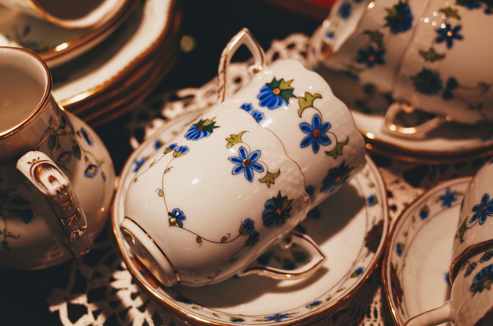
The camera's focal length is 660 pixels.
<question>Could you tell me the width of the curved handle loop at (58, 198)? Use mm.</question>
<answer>12 mm</answer>
